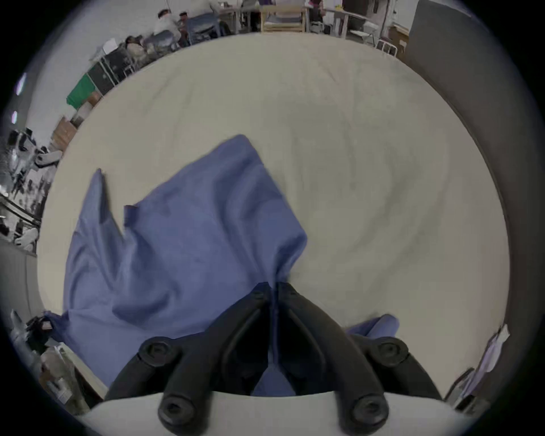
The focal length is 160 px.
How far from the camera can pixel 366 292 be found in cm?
12.1

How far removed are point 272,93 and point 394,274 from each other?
0.928 feet

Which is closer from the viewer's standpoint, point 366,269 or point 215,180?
point 366,269

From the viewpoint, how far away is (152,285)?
6.70 inches

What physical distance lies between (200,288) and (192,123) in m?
0.223

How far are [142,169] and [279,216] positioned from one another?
0.201 meters

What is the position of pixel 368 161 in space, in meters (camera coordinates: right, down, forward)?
(0.107, -0.063, 0.153)

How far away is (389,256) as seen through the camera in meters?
0.120

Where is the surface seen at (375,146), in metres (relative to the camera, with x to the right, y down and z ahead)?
(0.126, -0.088, 0.161)

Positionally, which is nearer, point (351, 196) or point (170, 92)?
point (351, 196)

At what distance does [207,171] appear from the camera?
188 mm

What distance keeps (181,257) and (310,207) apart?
163 millimetres

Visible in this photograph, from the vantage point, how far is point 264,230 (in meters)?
0.173

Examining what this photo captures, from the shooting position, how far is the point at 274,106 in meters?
0.188

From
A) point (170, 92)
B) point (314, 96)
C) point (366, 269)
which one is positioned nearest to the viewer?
point (366, 269)

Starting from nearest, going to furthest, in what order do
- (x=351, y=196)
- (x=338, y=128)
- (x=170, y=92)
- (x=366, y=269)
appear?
(x=366, y=269) → (x=351, y=196) → (x=338, y=128) → (x=170, y=92)

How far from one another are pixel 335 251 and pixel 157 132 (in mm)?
297

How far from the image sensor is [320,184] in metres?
0.147

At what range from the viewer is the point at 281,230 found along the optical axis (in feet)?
0.555

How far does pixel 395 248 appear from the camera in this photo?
122 millimetres

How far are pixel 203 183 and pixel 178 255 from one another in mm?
96

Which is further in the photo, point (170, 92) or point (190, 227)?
point (170, 92)

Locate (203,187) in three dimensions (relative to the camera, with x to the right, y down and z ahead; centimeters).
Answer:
(-8.2, -3.7, 18.2)
